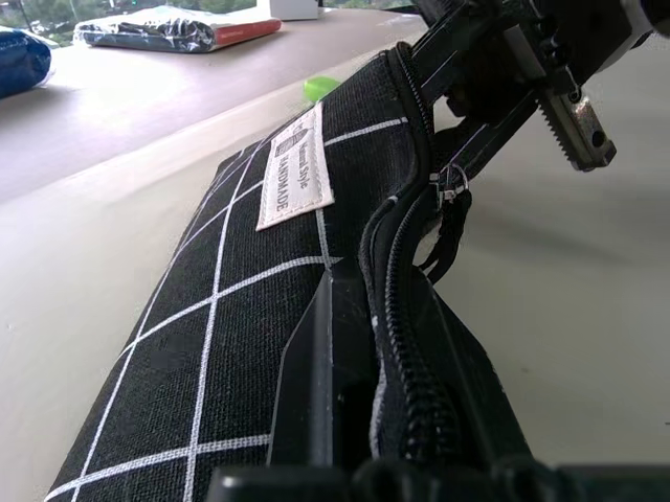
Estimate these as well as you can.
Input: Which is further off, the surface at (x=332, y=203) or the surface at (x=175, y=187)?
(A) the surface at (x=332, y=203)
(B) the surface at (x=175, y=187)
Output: B
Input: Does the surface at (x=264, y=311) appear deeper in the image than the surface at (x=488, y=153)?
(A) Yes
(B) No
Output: B
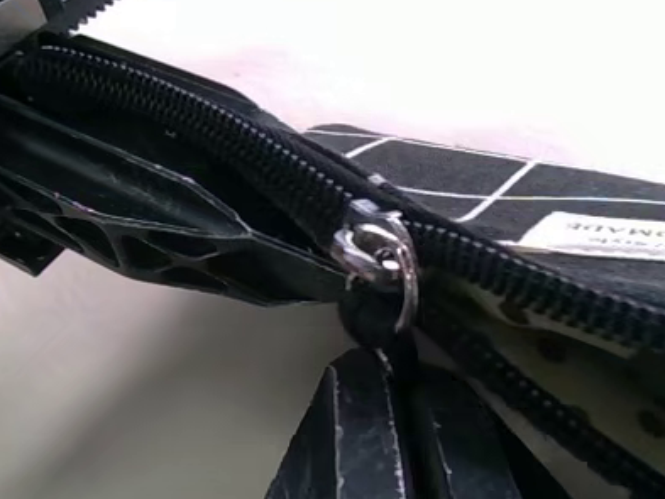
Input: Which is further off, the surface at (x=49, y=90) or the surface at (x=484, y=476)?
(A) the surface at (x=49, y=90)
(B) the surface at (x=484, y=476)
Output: A
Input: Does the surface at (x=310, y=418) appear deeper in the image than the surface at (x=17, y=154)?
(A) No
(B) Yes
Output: A
